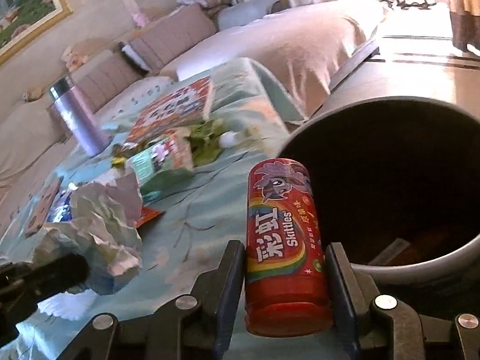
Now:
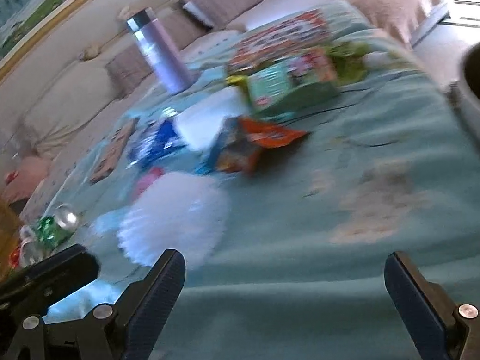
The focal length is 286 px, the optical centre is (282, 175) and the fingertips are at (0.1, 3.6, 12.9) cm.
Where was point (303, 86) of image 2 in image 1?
[160, 172]
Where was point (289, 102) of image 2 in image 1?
[153, 185]
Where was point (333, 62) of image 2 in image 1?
[189, 146]
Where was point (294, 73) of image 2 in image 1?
[156, 159]
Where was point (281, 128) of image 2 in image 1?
[146, 208]
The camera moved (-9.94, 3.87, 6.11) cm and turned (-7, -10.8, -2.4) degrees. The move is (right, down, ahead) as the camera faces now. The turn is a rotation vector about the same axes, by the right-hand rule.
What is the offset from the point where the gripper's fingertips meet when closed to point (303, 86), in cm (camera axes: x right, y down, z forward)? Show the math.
In image 1: (160, 172)
Lens distortion: too large to triangulate
Depth ≈ 26.8 cm
Right of the camera ≈ 2.0 cm
Down from the camera ≈ -8.6 cm
Offset = (right, down, depth) - fingertips = (2.0, -8.6, 26.8) - (0.1, 3.6, 12.9) = (1.9, -12.2, 13.9) cm
Would the fingertips close on that exact spot? no
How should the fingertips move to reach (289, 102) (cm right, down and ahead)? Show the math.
In image 1: (153, 185)
Lens distortion: too large to triangulate
Depth ≈ 28.0 cm
Right of the camera = (x - centre x) × depth / focal length = (289 - 282) × 28.0 / 286 = 0.7 cm
Down from the camera = (y - centre y) × depth / focal length = (102 - 175) × 28.0 / 286 = -7.1 cm
Offset = (right, down, depth) - fingertips = (0.7, -7.1, 28.0) - (0.1, 3.6, 12.9) = (0.6, -10.7, 15.1) cm
Would the fingertips close on that exact spot? no
